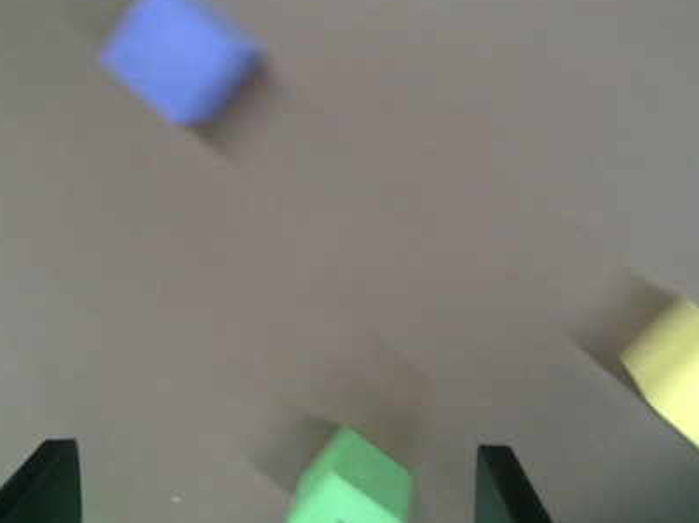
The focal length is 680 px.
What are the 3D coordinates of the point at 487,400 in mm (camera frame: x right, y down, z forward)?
(97, 97, 488)

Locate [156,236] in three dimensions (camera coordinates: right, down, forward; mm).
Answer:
(-141, -19, 488)

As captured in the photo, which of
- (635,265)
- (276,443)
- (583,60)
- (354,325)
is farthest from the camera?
(276,443)

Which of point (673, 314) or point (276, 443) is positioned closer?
point (673, 314)

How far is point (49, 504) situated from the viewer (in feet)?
0.45

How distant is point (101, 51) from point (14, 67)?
69 mm

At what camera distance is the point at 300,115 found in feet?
1.47

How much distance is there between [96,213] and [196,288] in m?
0.09

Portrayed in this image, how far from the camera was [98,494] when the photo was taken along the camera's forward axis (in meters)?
0.56

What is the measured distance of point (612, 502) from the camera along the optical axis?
497 mm

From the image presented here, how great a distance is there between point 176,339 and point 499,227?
0.820 ft

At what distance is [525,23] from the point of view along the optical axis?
41.1cm

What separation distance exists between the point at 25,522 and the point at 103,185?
391 millimetres

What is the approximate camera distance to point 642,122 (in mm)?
418

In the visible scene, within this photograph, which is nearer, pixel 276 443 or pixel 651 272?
pixel 651 272

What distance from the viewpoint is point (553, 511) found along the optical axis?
1.659 feet

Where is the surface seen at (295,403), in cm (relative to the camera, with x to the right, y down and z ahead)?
(-4.1, 10.5, 51.0)

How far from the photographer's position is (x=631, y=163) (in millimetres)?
426

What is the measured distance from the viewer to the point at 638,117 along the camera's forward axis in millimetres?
418

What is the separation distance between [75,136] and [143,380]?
19.2 cm

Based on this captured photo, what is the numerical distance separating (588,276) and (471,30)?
17.8 cm

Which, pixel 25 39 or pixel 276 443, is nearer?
pixel 25 39

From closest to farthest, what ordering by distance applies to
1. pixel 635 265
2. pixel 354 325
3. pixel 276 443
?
pixel 635 265 < pixel 354 325 < pixel 276 443
